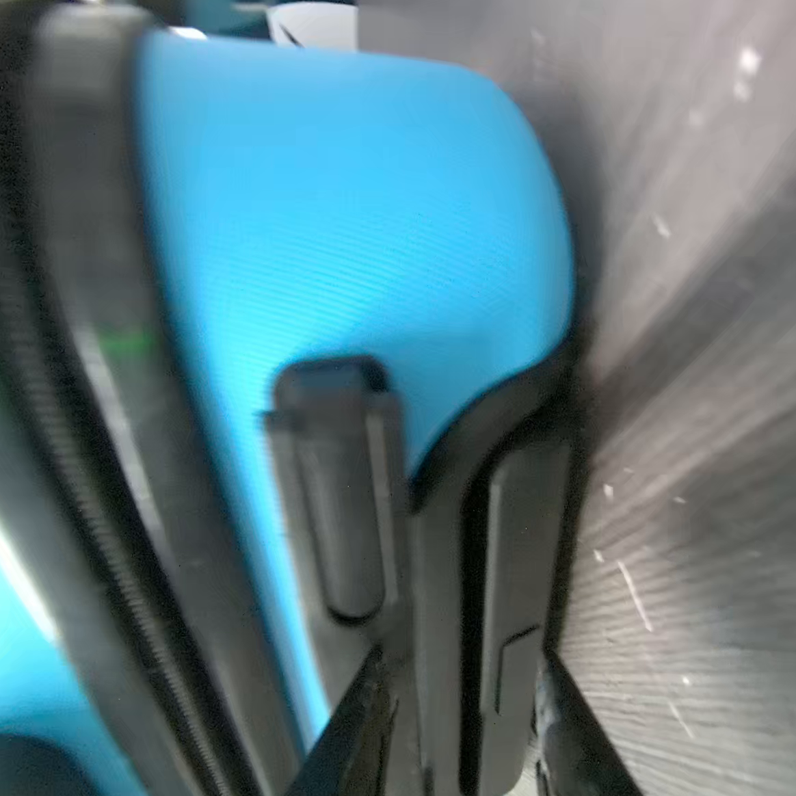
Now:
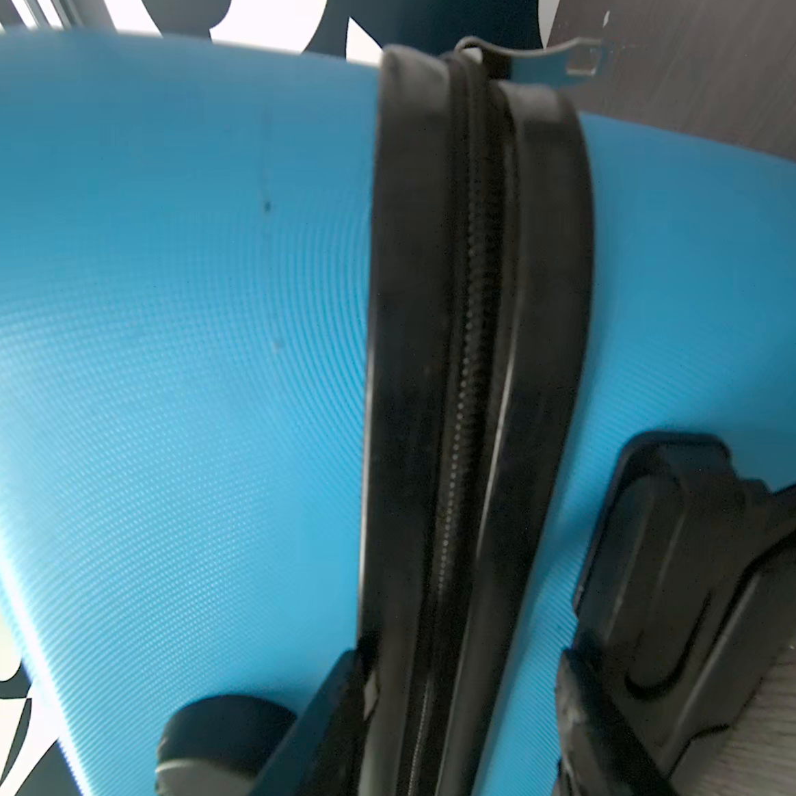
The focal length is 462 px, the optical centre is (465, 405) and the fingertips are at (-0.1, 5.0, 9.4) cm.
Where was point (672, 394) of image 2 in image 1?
[300, 319]
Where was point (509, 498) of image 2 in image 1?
[150, 453]
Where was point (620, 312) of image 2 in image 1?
[205, 243]
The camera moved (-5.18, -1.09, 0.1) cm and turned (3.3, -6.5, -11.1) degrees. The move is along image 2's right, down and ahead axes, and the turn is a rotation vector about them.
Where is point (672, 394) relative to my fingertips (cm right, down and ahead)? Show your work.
Match in image 1: (300, 319)
Lens distortion: small
Corrected for the turn = (300, 319) rotated by (-3.3, 6.5, 11.1) degrees = (374, 324)
Disparity in x = 374 - 672 = -298 px
Pixels from centre = 374 - 465 = -91 px
Depth = (focal length · move right - pixels from centre · move ahead) / disparity = (462 · (-5.18) - (-91) · 0.1) / (-298) = (-2393.16 - (-9.1)) / (-298) = -2384.06 / (-298) = 8.0 cm
Right of the camera = (x - centre x) · depth / focal length = (672 - 465) · 8.0 / 462 = 3.6 cm
Down from the camera = (y - centre y) · depth / focal length = (394 - 405) · 8.0 / 462 = -0.2 cm
Offset = (right, down, depth) - fingertips = (3.6, -0.2, 8.0) - (-0.1, 5.0, 9.4) = (3.7, -5.2, -1.4) cm
Is that point where the fingertips would close? no
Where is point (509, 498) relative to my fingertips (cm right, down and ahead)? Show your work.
Match in image 1: (150, 453)
Lens distortion: small
Corrected for the turn = (150, 453) rotated by (-3.3, 6.5, 11.1) degrees = (215, 423)
Disparity in x = 215 - 509 = -294 px
Pixels from centre = 215 - 465 = -250 px
Depth = (focal length · move right - pixels from centre · move ahead) / disparity = (462 · (-5.18) - (-250) · 0.1) / (-294) = (-2393.16 - (-25)) / (-294) = -2368.16 / (-294) = 8.1 cm
Right of the camera = (x - centre x) · depth / focal length = (509 - 465) · 8.1 / 462 = 0.8 cm
Down from the camera = (y - centre y) · depth / focal length = (498 - 405) · 8.1 / 462 = 1.6 cm
Offset = (right, down, depth) - fingertips = (0.8, 1.6, 8.1) - (-0.1, 5.0, 9.4) = (0.9, -3.4, -1.3) cm
Is that point where the fingertips would close? no
